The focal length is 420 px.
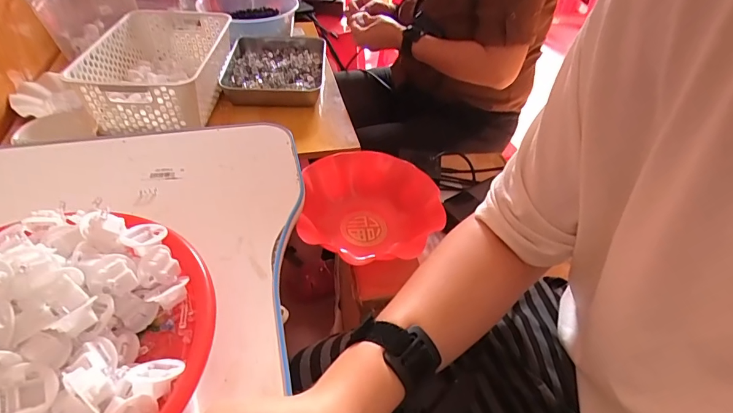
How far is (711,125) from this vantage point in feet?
0.650

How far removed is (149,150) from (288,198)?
0.167 meters

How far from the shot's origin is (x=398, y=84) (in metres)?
1.058

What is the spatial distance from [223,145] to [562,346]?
41.4 centimetres

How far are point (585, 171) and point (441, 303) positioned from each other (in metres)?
0.132

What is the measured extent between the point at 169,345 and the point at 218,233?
21.9 centimetres

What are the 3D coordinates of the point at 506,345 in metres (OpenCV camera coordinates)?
(0.127, 0.125, 0.379)

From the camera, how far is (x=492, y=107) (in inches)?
37.95

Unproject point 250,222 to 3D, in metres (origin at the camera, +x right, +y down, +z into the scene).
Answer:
(-0.143, 0.019, 0.519)

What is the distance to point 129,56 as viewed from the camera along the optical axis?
86.3 cm

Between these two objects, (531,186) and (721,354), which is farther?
(531,186)

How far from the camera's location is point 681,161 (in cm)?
21.4

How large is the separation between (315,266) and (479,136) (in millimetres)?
529

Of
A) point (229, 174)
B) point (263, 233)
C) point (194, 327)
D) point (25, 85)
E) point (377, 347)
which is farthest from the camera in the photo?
point (25, 85)

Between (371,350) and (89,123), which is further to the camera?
(89,123)

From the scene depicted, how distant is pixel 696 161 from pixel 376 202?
517mm

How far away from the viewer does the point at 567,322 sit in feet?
1.263

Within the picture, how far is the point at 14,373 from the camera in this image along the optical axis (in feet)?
0.795

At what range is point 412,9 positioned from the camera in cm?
98.4

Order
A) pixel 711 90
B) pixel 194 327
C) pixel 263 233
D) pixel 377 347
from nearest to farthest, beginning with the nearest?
pixel 711 90
pixel 377 347
pixel 194 327
pixel 263 233

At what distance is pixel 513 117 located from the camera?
102.0 cm

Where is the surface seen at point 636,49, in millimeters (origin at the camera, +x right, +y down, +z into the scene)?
(144, -84, 225)

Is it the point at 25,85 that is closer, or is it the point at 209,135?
the point at 209,135
